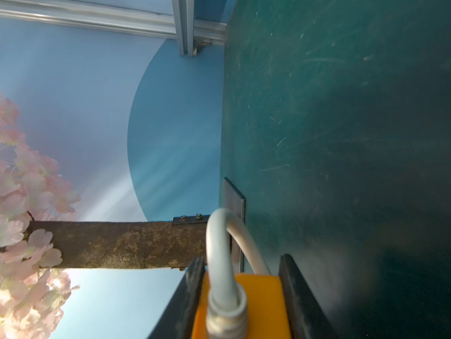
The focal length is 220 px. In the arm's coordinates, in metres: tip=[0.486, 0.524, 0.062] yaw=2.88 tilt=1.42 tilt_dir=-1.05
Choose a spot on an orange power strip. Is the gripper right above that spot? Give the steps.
Orange power strip: at (266, 308)
Going straight down, the gripper lands at: (330, 271)
Error right in the picture ~ 0.022 m, after correcting for the viewing angle (in raw pixels, the point is left of the landing spot)
Error up in the picture ~ -0.005 m
Picture right, in the arm's axes = (cos(yaw), sin(yaw)) = (cos(2.88), sin(2.88)) = (-0.966, 0.259)
Picture up, in the arm's axes = (-sin(yaw), cos(yaw)) = (-0.259, -0.966)
Move = error right * picture right + error up * picture up = 0.022 * (-0.966, 0.259) + (-0.005) * (-0.259, -0.966) = (-0.020, 0.011) m
Target = tip + move = (0.486, 0.524) + (-0.020, 0.011) = (0.466, 0.535) m
Length of the move = sqrt((-0.020)**2 + 0.011**2) = 0.023 m
Lined up (within 0.02 m)? 0.023 >= 0.02, so no
